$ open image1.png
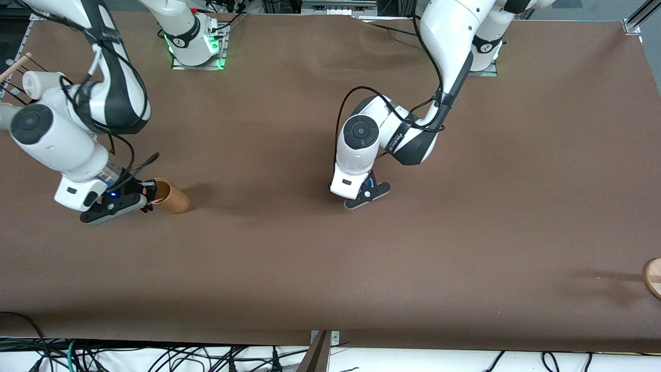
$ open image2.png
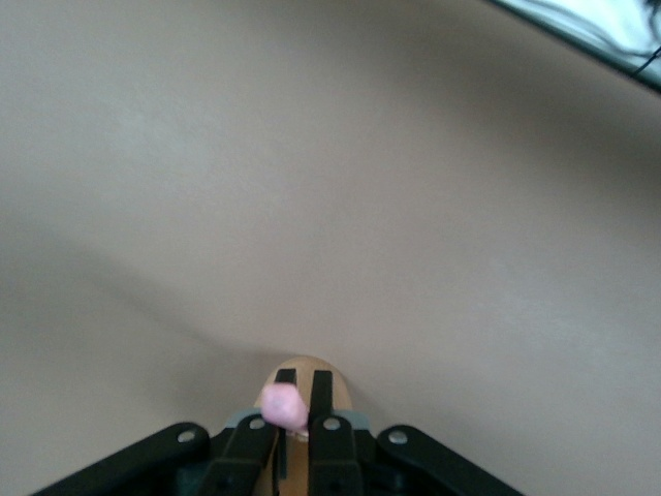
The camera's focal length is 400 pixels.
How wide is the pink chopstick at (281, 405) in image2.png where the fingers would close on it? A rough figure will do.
Somewhere near 15 millimetres.
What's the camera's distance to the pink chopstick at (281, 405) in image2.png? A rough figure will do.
Looks like 128 millimetres.
